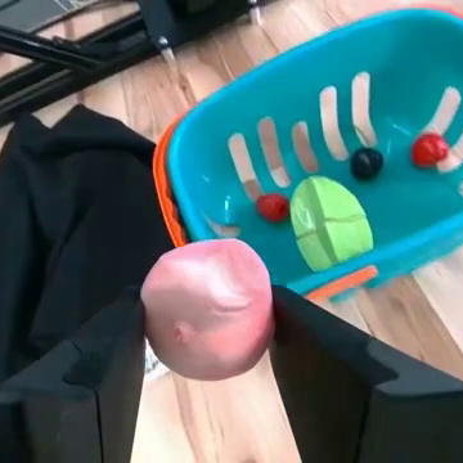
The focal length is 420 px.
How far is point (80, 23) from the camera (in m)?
0.579
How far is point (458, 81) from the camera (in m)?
0.287
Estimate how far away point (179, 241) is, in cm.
26.3
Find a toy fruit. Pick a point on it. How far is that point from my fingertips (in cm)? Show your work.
Where the fingertips would meet: pixel (212, 303), depth ≈ 10.9 cm
Toy fruit: pixel (430, 148), depth ≈ 31.1 cm
Forward = object depth - fingertip depth = 31.1 - 10.9 = 20.2 cm
Right of the fingertips ≈ 18.3 cm
Down from the fingertips ≈ -8.1 cm
Straight-line distance = √(forward² + right² + down²) = √(20.2² + 18.3² + (-8.1)²) = 28.4 cm
